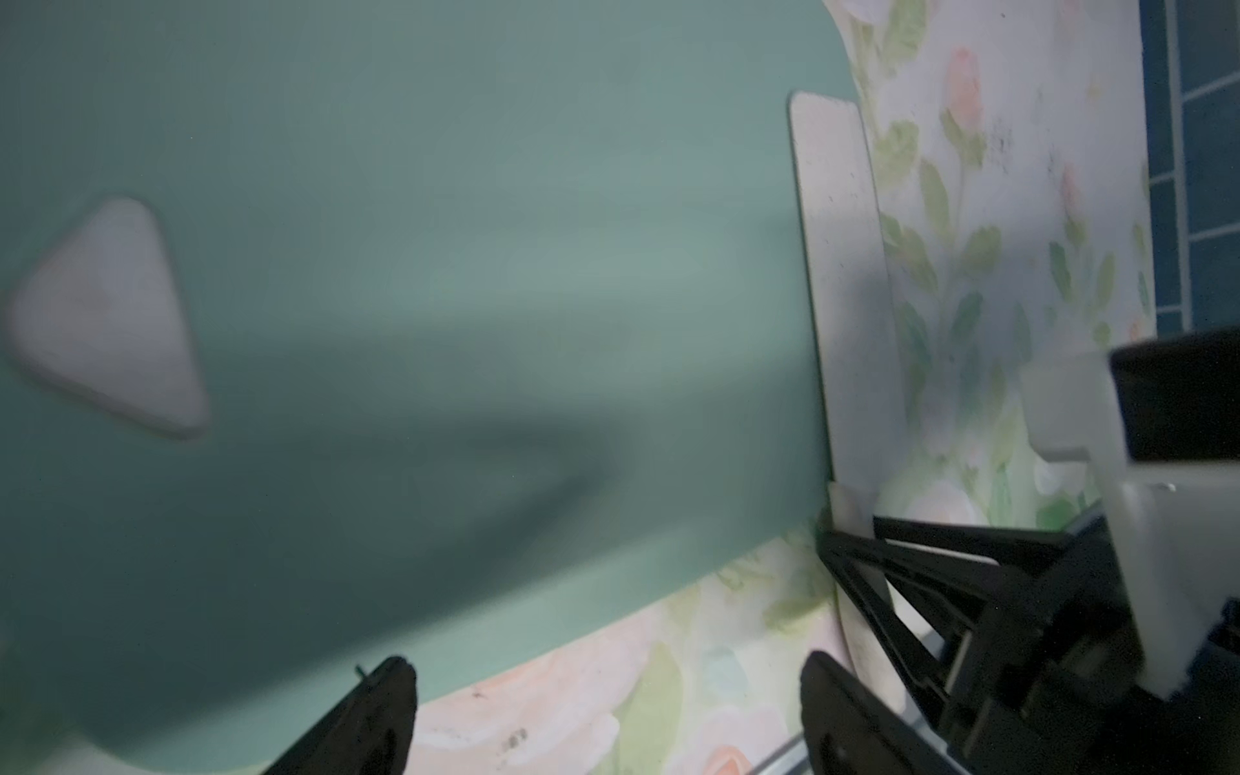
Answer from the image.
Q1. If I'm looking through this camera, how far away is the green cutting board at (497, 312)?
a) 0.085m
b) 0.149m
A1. b

